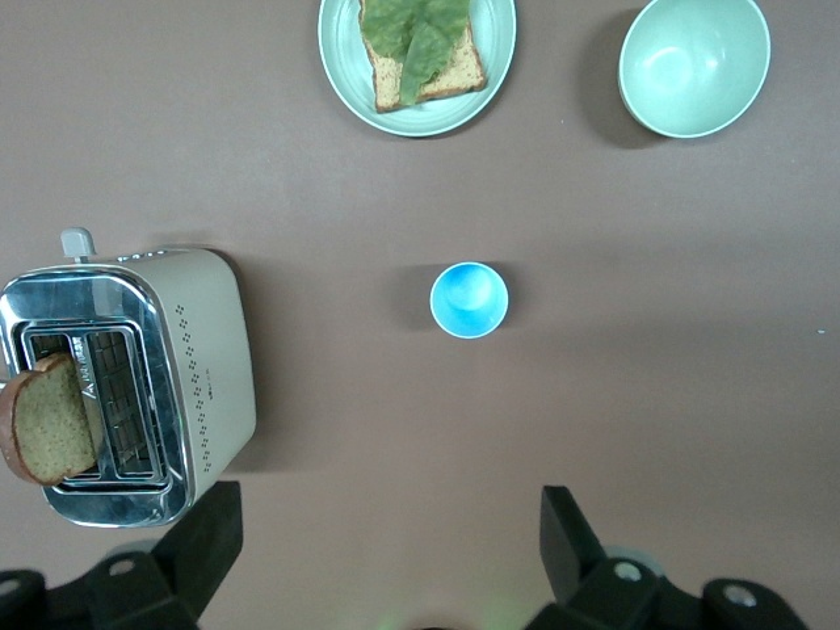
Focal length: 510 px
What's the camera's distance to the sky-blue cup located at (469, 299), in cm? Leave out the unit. 58.5
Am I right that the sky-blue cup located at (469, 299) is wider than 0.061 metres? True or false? true
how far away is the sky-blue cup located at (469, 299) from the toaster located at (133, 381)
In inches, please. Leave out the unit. 13.8
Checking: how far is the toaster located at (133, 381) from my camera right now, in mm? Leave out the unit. 461
